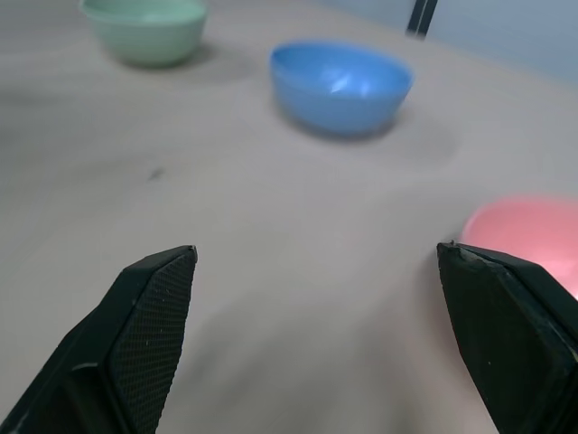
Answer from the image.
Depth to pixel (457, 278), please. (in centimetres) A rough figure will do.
9 cm

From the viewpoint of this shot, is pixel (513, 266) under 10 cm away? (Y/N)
Y

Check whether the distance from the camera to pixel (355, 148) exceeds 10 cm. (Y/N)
Y

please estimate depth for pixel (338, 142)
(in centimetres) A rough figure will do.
33 cm

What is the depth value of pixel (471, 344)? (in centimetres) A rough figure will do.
8 cm

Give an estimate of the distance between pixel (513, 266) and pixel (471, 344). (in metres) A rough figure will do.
0.02 m

